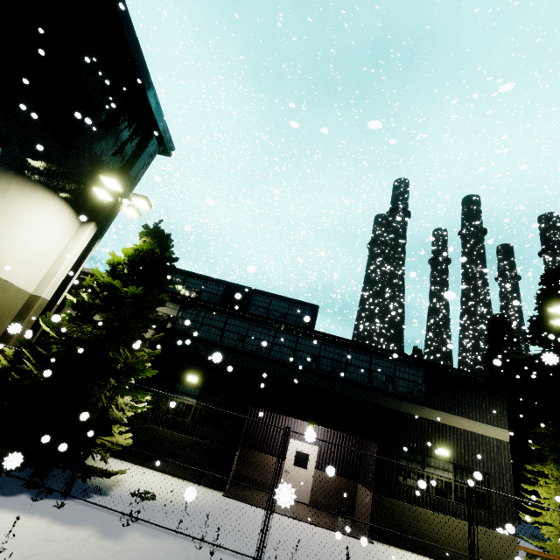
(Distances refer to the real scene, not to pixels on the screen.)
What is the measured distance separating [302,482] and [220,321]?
828 cm

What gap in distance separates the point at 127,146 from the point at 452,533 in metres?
22.9

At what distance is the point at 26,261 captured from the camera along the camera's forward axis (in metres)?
10.7

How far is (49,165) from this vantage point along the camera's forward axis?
10633 mm

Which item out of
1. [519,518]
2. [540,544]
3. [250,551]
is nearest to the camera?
[250,551]

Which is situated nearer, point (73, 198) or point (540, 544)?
point (73, 198)

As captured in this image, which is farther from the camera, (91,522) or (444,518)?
(444,518)

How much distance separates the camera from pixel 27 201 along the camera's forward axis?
10.2m

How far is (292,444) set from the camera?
46.8 ft

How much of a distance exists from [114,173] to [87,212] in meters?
2.46

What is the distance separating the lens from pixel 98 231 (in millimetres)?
11328

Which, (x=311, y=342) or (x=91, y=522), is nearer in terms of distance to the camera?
(x=91, y=522)

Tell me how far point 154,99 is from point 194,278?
33.9ft

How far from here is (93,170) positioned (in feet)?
41.5

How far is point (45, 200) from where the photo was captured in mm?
10812

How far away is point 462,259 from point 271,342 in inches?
412

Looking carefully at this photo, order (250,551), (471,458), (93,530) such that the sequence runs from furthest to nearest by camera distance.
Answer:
(471,458), (250,551), (93,530)

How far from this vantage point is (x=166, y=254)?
12641mm

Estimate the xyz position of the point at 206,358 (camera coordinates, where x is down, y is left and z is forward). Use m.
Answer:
(3.89, 3.67, 13.90)

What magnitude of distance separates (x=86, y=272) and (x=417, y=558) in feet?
65.8

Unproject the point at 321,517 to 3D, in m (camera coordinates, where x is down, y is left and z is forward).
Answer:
(10.20, -1.78, 12.02)

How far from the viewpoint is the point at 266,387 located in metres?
13.5

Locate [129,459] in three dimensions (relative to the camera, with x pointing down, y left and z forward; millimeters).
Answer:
(7681, 6410, 11961)
